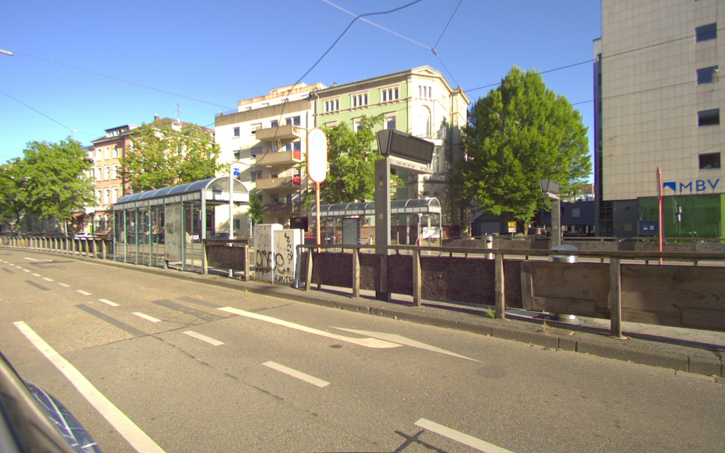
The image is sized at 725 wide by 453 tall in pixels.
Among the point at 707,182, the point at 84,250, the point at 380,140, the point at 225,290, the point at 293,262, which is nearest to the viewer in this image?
the point at 380,140

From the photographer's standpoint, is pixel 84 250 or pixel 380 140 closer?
pixel 380 140

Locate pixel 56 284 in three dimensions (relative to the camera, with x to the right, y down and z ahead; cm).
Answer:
(-866, 166, 1087)

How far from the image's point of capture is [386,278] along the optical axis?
274 inches

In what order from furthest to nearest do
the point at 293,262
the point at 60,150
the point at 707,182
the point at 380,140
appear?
the point at 60,150 > the point at 707,182 > the point at 293,262 > the point at 380,140

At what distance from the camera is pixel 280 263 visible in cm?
904

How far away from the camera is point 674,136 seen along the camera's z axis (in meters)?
30.6

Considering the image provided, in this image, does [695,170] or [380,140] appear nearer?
[380,140]

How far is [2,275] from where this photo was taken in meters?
13.6

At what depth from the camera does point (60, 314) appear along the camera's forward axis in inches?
268

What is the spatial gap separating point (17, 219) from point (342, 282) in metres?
93.2

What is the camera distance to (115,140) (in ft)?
188

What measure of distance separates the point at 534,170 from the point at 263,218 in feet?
94.7

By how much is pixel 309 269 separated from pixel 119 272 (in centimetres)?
945

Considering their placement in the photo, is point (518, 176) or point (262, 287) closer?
point (262, 287)

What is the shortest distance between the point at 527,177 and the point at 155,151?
38185 mm

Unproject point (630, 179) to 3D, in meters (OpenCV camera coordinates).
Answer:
(23.56, -3.85, 32.48)

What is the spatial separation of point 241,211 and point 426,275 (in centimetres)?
4206

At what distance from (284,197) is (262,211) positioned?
284cm

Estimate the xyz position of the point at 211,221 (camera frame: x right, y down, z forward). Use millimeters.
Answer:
(-23620, -691, 61093)

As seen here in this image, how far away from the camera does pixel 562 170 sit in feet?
92.5

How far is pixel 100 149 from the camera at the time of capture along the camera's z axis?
6026cm

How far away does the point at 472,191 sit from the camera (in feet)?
98.6
